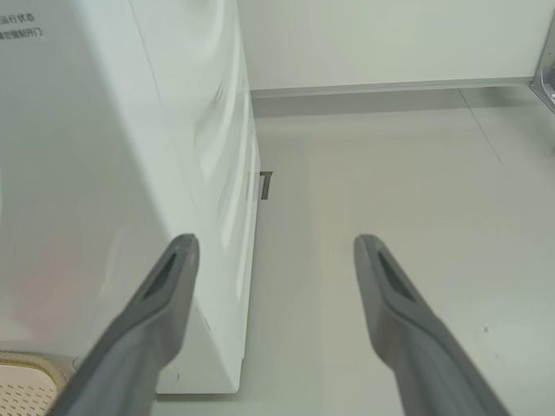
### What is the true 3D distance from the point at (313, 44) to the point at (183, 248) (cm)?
About 78.7 centimeters

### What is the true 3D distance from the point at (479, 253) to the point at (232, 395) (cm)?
About 42.0 centimeters

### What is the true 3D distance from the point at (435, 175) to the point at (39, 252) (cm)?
About 67.8 centimeters

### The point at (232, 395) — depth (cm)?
About 46.4 centimeters

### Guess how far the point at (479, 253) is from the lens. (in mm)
About 606 millimeters

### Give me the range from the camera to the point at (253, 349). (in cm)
About 51.1 centimeters

